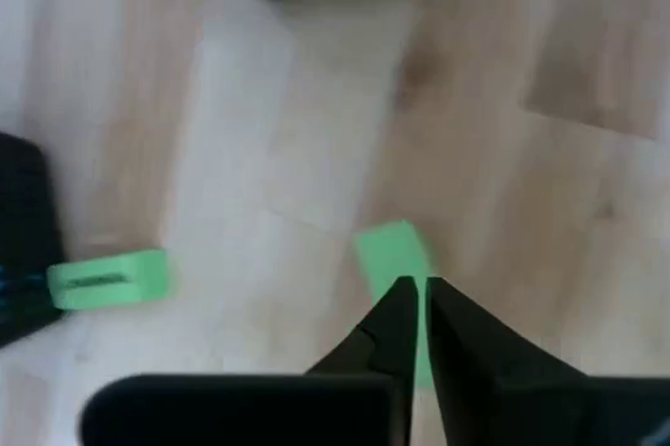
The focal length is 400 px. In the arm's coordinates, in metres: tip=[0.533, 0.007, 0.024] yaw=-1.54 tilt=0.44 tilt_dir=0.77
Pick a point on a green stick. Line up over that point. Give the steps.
Green stick: pixel (395, 255)
Spot straight below the gripper: (439, 275)
Gap right in the image ≈ -0.015 m
Gap up in the image ≈ 0.006 m
Image right, in the arm's axes = (cos(yaw), sin(yaw)) = (cos(-1.54), sin(-1.54)) = (0.031, -1.000)
Image up, in the arm's axes = (-sin(yaw), cos(yaw)) = (1.000, 0.031)
Move = gap right × image right + gap up × image up = -0.015 × (0.031, -1.000) + 0.006 × (1.000, 0.031) = (0.006, 0.015) m
New position = tip + move = (0.533, 0.007) + (0.006, 0.015) = (0.539, 0.022) m
Length of the move = √(0.006² + 0.015²) = 0.016 m
Lined up already (within 0.02 m)? 0.016 < 0.02, so yes
